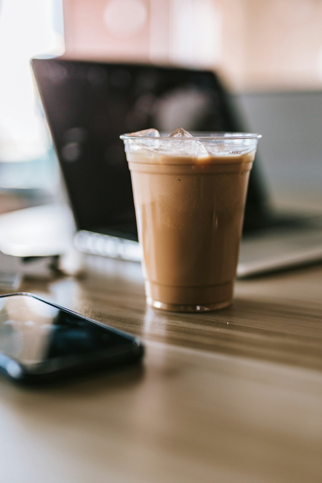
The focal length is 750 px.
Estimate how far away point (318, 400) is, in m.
0.41
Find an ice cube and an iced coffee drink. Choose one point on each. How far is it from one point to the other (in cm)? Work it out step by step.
Ice cube: at (184, 144), depth: about 51.0 cm
Iced coffee drink: at (189, 214), depth: about 52.1 cm
Offset in the image plane: about 4.7 cm
Depth offset = 52.1 - 51.0 = 1.1 cm
Total distance = sqrt(offset in the image plane^2 + depth offset^2) = sqrt(4.7^2 + 1.1^2) = 4.8 cm
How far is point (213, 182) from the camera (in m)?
0.52
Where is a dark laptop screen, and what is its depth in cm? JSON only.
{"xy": [115, 114], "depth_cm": 79.6}
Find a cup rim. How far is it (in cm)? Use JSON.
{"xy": [196, 137], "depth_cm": 54.1}
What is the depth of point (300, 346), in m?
0.47
